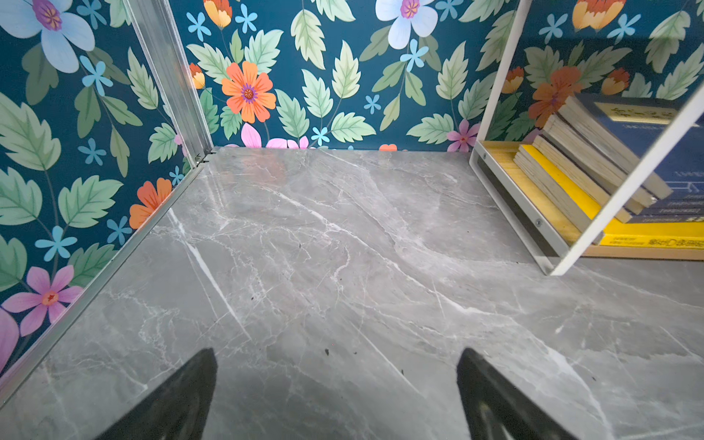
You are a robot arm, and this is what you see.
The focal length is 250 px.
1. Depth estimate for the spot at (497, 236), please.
27 cm
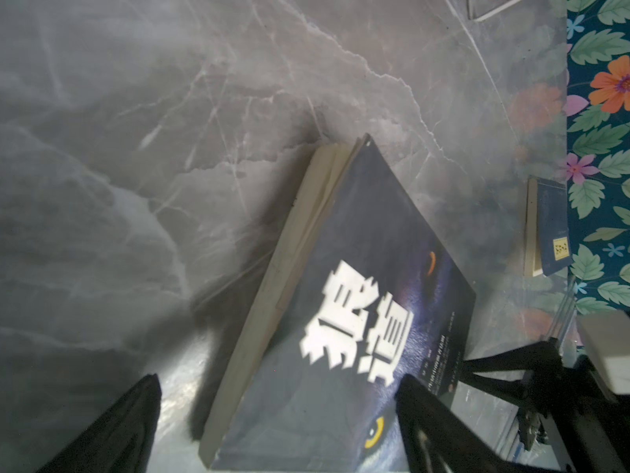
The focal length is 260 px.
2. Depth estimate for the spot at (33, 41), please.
7 cm
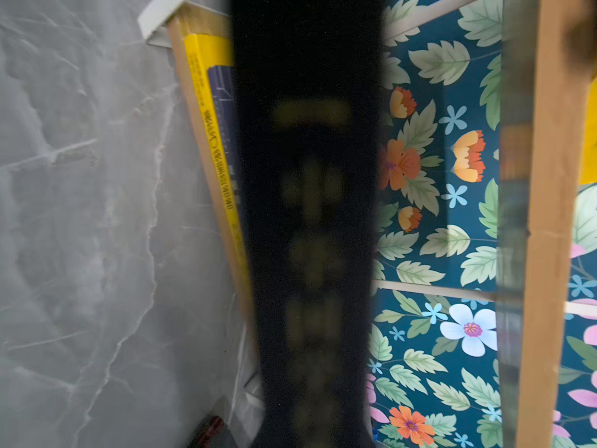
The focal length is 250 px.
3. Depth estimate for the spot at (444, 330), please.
41 cm
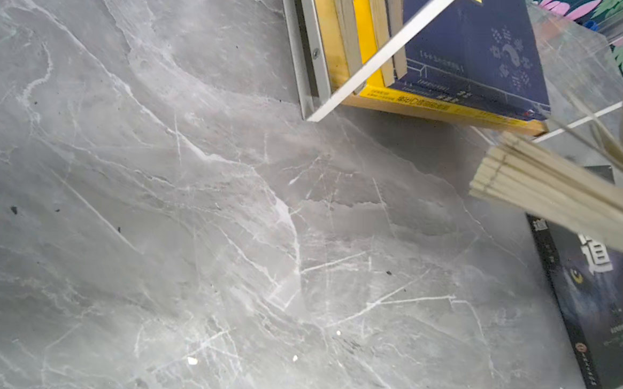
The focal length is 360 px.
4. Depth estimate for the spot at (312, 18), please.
29 cm
